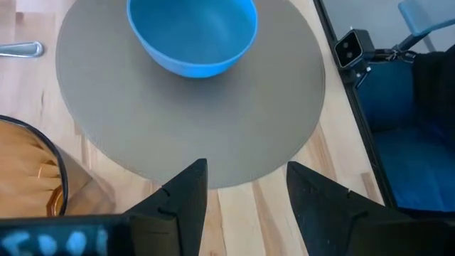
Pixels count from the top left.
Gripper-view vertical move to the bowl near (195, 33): Up
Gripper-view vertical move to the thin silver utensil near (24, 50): Up
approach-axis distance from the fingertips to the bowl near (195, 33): 25 cm
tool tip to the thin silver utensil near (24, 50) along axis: 20 cm
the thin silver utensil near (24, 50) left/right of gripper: Left
